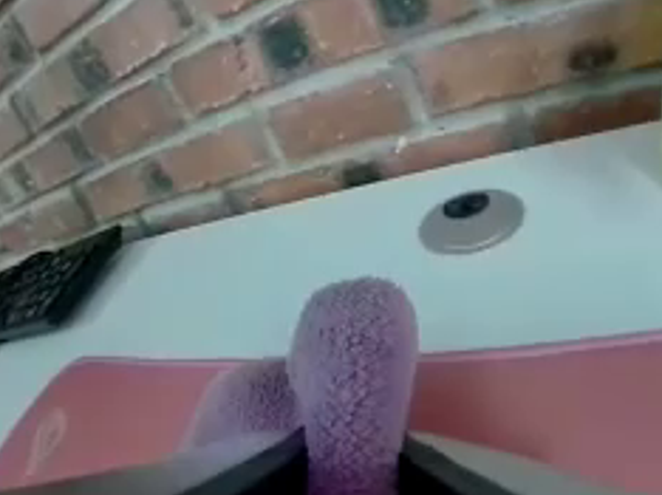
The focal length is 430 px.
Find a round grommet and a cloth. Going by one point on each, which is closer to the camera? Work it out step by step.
Round grommet: pixel (471, 224), depth ≈ 22.5 cm
Cloth: pixel (349, 411), depth ≈ 9.2 cm
Compare the depths: 9.2 < 22.5
Answer: cloth
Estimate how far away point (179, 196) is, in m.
0.385
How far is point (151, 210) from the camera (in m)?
0.403
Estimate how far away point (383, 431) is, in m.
0.091
